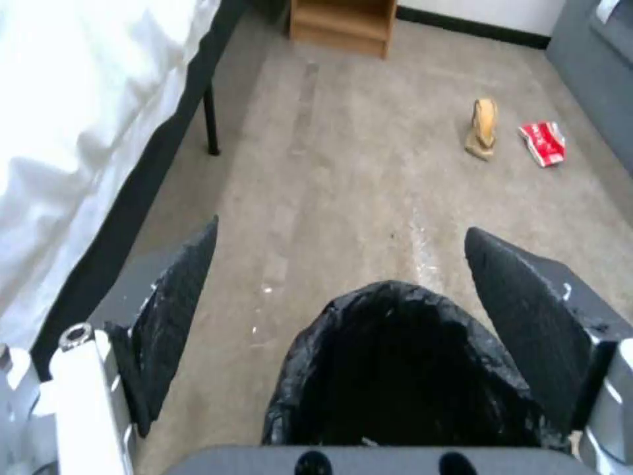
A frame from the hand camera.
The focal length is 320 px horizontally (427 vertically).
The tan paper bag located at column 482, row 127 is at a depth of 0.997 m.
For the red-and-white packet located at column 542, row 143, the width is 0.124 m.
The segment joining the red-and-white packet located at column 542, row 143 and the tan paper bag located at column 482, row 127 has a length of 0.254 m.
